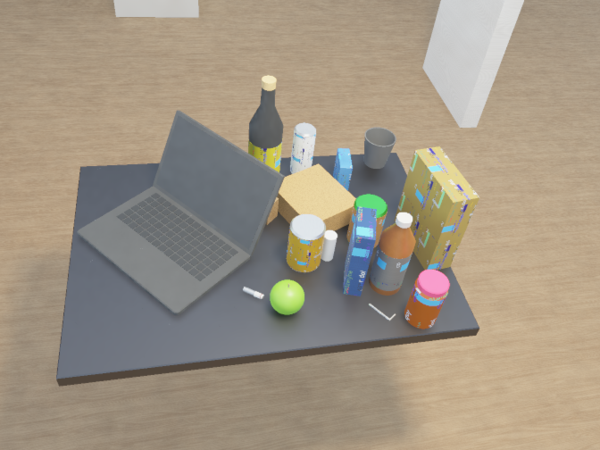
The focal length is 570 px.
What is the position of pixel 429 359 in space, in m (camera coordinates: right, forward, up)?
(0.417, 1.829, -0.432)

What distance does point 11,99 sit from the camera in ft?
8.488

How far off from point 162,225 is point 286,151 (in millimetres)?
1310

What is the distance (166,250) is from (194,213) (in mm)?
121

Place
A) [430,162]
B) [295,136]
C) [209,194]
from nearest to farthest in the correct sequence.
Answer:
[430,162], [209,194], [295,136]

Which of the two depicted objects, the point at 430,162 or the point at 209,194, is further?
the point at 209,194

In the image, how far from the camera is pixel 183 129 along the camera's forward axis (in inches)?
50.36

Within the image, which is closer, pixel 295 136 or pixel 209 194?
pixel 209 194

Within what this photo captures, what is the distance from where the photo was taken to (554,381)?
71.33 inches

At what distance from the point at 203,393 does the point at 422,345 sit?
71.7 cm

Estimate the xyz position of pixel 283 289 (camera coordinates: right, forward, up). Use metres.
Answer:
(-0.032, 1.108, -0.125)

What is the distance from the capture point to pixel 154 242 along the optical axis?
1228 mm

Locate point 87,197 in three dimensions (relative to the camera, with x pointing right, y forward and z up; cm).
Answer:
(-48.5, 132.2, 6.2)

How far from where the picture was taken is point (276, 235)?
4.242 feet

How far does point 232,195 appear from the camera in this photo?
1.231m

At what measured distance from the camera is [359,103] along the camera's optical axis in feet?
9.301

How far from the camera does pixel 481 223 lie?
7.549 ft

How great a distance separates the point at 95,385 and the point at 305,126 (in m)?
0.972

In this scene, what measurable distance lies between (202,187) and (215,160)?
74mm

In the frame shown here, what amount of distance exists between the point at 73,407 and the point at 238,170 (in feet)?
2.952

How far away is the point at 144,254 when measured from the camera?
1204 millimetres

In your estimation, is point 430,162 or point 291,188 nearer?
point 430,162

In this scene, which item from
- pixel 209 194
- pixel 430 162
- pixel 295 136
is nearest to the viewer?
pixel 430 162
